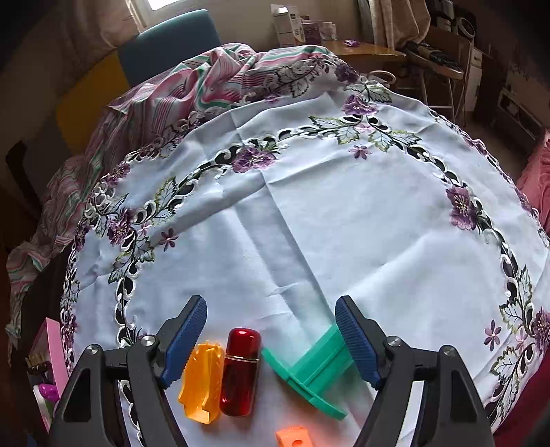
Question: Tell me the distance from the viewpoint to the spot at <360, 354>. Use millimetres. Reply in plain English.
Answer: 76 millimetres.

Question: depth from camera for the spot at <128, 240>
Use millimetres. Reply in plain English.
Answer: 250 millimetres.

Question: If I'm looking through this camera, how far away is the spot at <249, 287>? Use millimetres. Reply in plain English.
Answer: Around 184 millimetres.

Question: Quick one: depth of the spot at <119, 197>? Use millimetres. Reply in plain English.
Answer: Roughly 316 millimetres from the viewpoint.

